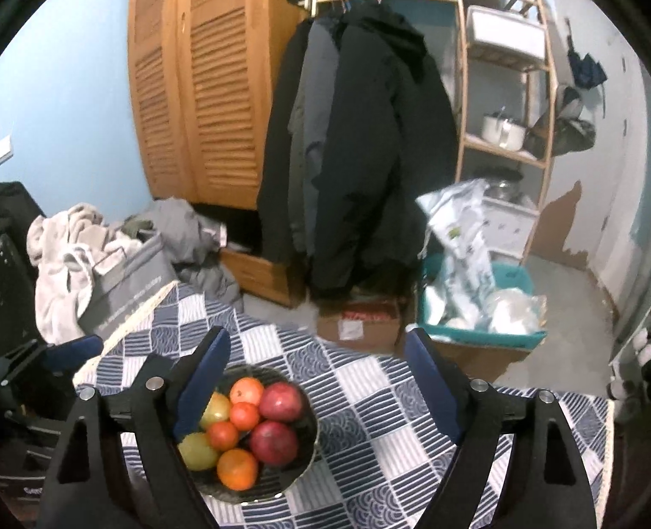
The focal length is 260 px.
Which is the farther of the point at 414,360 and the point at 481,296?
the point at 481,296

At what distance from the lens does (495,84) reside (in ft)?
2.10

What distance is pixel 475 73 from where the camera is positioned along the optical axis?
2.125ft

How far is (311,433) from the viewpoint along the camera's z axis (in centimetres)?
31.9

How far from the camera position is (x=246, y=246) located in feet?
3.39

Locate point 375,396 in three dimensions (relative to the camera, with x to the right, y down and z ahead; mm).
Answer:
(80, 211, 375)

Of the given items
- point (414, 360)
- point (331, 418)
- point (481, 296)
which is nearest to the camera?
point (414, 360)

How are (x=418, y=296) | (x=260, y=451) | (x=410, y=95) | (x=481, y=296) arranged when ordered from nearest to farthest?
(x=260, y=451) → (x=410, y=95) → (x=481, y=296) → (x=418, y=296)

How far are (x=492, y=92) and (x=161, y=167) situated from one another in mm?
1360

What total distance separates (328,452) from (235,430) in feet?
0.45

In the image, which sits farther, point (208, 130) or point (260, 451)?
point (208, 130)

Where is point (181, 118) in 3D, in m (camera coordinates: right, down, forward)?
(-0.500, -0.511, 0.710)

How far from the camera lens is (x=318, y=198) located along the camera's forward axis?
597 mm

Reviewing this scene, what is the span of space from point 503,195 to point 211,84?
3.248 feet

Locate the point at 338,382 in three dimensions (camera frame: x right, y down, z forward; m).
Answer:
(0.023, 0.197, 0.407)

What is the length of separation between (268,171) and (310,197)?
14.3 centimetres

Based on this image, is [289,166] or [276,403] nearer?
[276,403]

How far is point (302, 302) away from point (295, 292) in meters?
0.08

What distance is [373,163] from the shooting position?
0.53m

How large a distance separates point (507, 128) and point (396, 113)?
36.4 centimetres

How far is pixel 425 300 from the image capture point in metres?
0.58

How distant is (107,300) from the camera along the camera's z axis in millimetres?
456

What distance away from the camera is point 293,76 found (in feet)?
1.72
